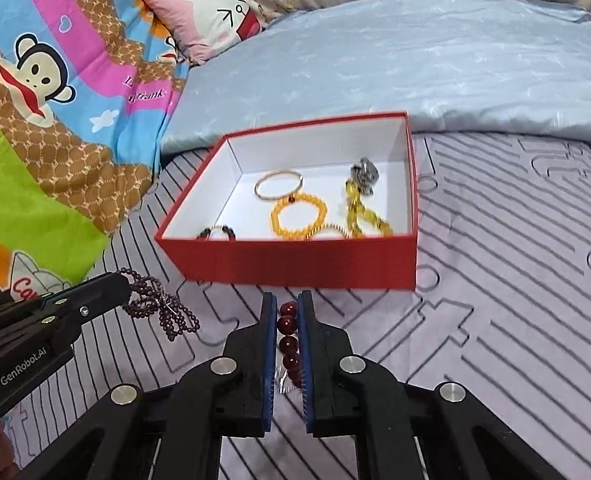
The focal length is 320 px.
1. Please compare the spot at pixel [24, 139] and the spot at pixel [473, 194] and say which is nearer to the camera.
the spot at pixel [473, 194]
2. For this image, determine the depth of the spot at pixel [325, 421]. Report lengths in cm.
approximately 6.2 cm
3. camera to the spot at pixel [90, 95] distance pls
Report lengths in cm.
approximately 52.4 cm
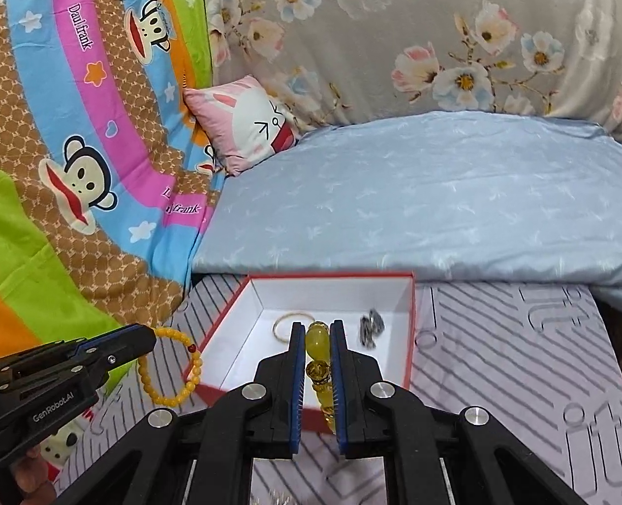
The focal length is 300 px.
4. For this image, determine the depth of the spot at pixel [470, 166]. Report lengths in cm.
approximately 63.0 cm
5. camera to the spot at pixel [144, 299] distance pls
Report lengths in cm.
approximately 53.0 cm
